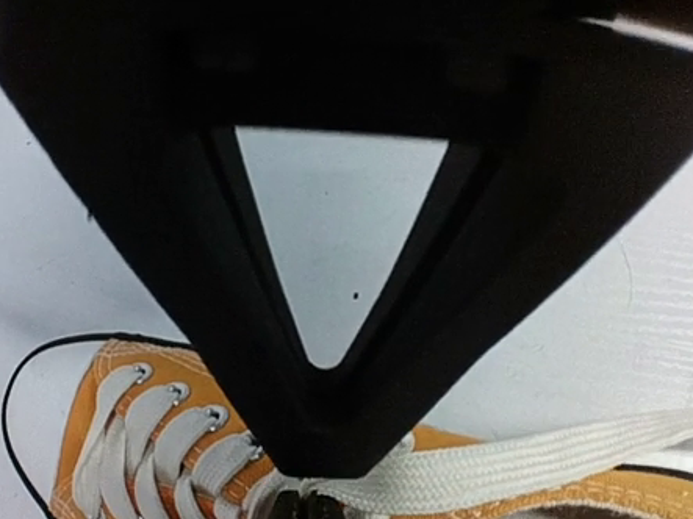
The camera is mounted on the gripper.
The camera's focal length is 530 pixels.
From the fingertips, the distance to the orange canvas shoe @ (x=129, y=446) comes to 64 millimeters.
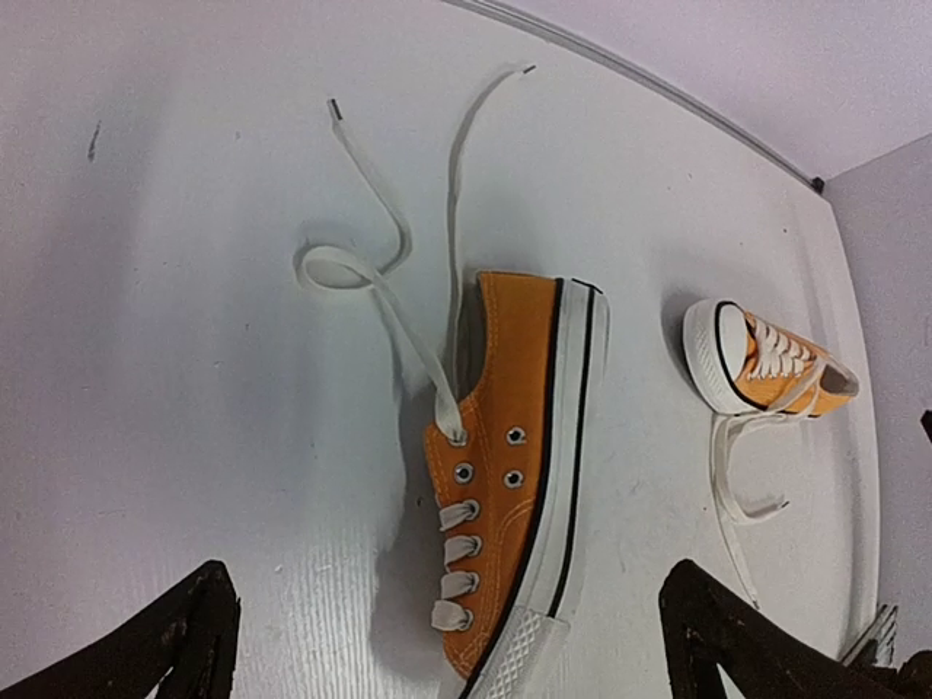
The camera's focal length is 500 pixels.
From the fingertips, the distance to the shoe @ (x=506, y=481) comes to 115 millimeters.
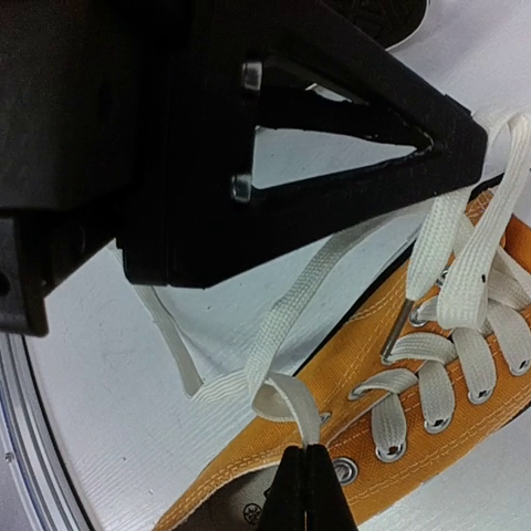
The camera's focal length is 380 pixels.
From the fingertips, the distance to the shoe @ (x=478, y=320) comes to 59 millimeters.
